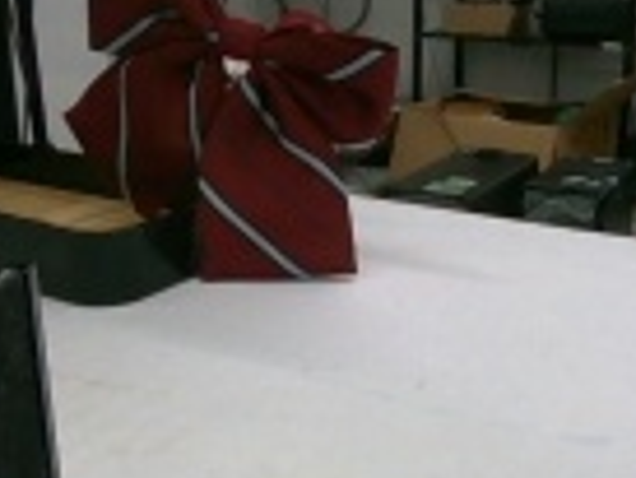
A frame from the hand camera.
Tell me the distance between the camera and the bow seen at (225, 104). 39.9 centimetres
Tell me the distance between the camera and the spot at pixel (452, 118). 277.4 centimetres
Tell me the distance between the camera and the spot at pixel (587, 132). 271.3 centimetres
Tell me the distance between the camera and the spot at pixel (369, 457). 26.9 centimetres
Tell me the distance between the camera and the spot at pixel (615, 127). 288.7 centimetres
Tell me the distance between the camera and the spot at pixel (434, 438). 28.0 centimetres
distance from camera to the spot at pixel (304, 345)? 34.4 centimetres
